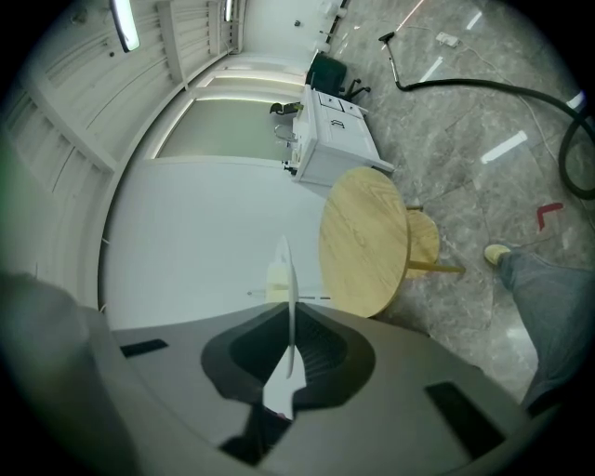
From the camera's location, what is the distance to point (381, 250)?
12.83 inches

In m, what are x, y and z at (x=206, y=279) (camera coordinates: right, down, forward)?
(-0.645, 0.305, 0.868)

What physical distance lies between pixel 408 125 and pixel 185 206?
6.212 ft

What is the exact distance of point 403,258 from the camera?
0.840ft

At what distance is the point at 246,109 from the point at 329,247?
207.9 centimetres

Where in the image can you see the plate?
(288, 278)

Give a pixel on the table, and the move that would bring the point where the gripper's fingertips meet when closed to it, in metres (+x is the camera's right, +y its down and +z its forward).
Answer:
(363,236), offset (0.204, -0.052, 0.292)

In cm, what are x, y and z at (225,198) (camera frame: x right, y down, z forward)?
(-57.3, -29.7, 101.4)

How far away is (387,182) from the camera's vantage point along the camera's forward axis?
310mm

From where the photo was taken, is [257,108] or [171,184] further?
[257,108]

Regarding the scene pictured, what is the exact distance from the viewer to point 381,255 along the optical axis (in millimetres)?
325

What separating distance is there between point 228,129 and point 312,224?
1.45m

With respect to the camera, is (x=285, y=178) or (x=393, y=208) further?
(x=285, y=178)

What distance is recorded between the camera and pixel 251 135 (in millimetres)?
1320

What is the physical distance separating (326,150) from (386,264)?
2.769ft

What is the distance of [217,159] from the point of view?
1.06m

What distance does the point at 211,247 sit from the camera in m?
0.92

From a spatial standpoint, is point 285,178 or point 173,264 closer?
point 173,264

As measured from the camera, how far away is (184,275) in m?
0.83
